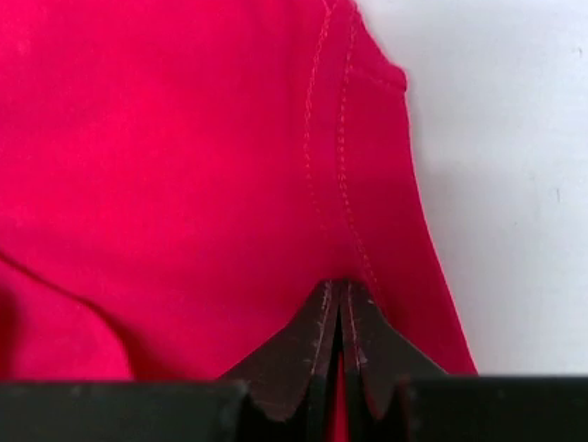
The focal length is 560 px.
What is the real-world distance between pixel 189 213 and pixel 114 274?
2.6cm

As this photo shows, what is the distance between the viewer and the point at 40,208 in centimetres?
14.6

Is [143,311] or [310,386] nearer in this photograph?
[310,386]

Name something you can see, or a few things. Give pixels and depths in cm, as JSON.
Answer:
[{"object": "cloth", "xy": [103, 89], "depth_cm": 14.2}]

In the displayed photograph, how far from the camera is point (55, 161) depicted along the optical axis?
14.5 cm

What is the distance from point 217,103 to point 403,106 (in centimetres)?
4.8

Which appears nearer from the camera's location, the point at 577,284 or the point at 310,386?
the point at 310,386

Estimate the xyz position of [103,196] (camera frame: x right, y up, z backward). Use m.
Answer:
(-0.048, 0.006, -0.146)

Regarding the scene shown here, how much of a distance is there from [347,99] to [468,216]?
0.05m

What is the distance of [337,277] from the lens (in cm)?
14.9

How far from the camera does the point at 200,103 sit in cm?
14.2

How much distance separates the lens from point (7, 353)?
15.3 centimetres

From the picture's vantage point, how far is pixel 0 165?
145 mm

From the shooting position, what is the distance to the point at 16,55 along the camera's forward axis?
140mm

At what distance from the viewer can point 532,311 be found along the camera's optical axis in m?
0.16

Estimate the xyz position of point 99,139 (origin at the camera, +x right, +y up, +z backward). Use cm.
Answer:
(-4.9, 2.1, -14.4)

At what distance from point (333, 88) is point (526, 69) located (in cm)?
5.3
